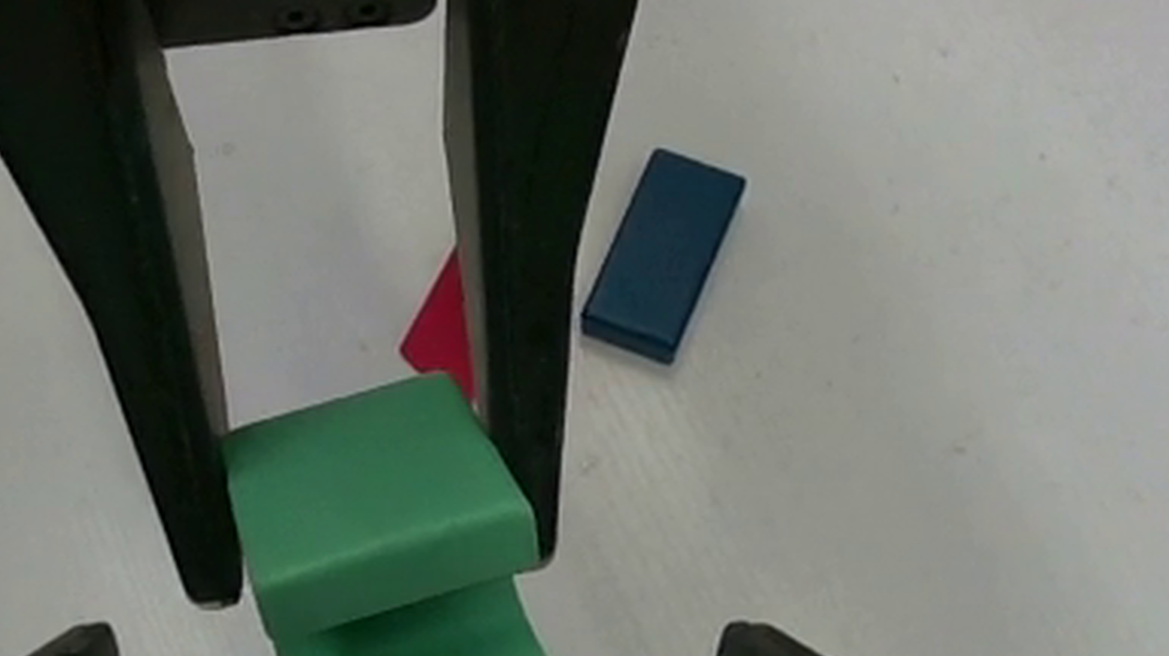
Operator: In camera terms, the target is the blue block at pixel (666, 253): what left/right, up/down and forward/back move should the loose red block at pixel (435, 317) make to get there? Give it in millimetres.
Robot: 67 mm right, 17 mm up, 11 mm back
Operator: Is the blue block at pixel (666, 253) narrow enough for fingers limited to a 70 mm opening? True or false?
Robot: True
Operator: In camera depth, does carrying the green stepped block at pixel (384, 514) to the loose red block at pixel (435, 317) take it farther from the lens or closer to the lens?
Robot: Farther
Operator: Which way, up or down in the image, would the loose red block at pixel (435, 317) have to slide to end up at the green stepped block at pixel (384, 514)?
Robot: Down
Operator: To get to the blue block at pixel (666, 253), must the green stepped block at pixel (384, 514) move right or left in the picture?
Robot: Right
